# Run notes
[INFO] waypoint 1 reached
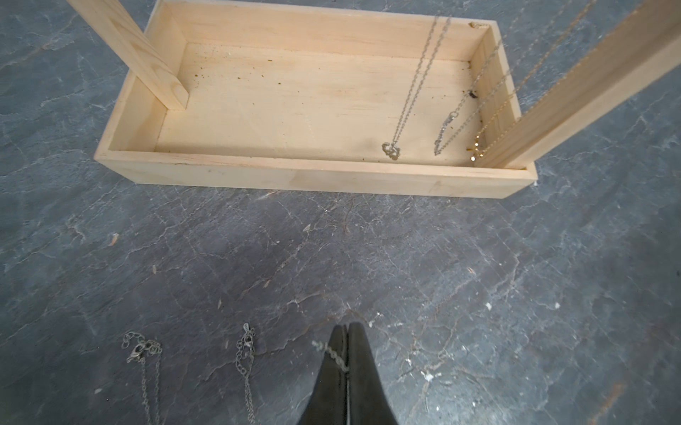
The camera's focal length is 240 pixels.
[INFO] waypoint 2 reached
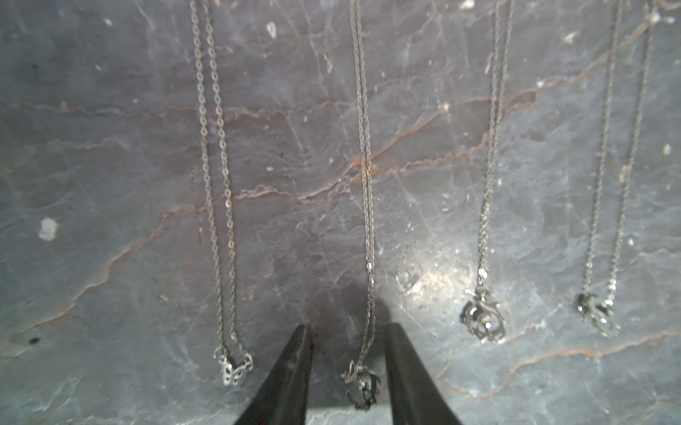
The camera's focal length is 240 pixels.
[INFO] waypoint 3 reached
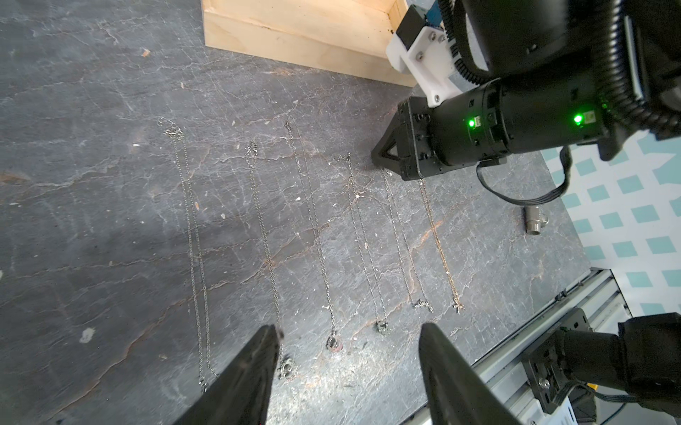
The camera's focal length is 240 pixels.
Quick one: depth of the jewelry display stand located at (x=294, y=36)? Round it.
26 cm

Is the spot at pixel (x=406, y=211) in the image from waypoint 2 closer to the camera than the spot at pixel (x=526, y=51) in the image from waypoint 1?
Yes

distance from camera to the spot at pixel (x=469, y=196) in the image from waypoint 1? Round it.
20 cm

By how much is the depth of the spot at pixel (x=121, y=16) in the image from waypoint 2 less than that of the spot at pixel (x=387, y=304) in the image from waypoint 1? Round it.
9 cm

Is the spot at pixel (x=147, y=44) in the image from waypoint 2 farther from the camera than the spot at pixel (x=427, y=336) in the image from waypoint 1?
No

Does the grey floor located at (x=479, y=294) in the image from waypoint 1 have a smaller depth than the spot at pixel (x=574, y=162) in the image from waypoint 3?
Yes

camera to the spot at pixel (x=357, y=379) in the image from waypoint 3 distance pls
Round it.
22 cm

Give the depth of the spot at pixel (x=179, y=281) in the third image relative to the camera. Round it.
18 cm

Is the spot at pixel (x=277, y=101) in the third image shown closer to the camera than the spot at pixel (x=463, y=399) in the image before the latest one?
No

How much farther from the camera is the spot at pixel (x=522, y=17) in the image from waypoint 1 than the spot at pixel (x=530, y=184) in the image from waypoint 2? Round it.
19 cm

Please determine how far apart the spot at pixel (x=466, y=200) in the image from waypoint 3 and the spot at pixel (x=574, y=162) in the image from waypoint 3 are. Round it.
41 cm

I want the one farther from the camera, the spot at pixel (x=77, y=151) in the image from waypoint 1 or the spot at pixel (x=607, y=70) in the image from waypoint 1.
The spot at pixel (x=77, y=151) in the image from waypoint 1

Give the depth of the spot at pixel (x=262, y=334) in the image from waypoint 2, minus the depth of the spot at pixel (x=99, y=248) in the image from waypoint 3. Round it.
-7 cm

